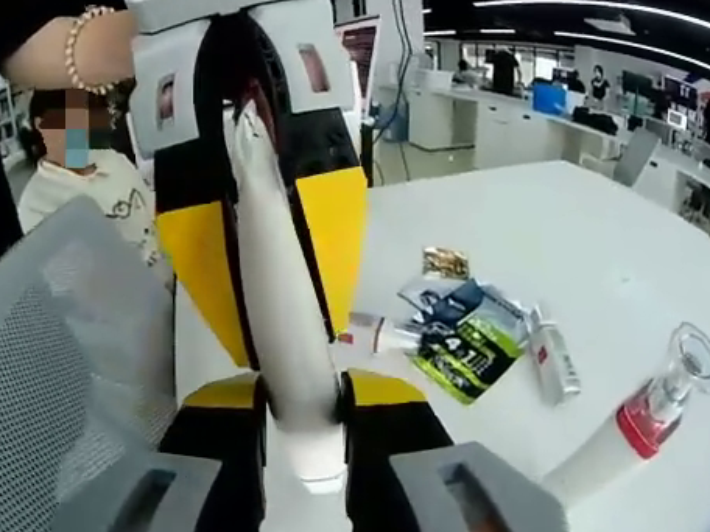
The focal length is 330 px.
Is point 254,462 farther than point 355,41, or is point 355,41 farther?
point 355,41

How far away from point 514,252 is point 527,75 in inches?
211.33

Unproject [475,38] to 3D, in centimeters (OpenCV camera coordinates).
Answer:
(214.8, -359.5, 417.9)

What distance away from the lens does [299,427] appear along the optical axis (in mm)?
94

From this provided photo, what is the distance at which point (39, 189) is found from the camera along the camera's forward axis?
0.446 meters

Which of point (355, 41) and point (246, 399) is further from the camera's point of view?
point (355, 41)

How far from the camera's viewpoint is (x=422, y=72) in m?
3.278

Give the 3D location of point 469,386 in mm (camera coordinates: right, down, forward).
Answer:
(106, 110, 274)

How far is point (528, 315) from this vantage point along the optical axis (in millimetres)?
344

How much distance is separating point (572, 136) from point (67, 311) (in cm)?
306.7

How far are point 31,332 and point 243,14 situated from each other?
0.916 ft

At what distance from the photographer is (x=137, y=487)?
0.044 m

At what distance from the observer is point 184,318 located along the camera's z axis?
34.0 cm

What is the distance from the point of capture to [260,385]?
0.322 ft

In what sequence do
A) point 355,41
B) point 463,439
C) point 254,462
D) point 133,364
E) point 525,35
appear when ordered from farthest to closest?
point 525,35 > point 355,41 > point 133,364 > point 463,439 > point 254,462

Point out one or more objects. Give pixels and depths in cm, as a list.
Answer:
- small dark sachets [463,341]: 31.8 cm
- white squeeze tube [276,322]: 8.5 cm

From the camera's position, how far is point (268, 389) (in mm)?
93

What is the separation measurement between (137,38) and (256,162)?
84mm
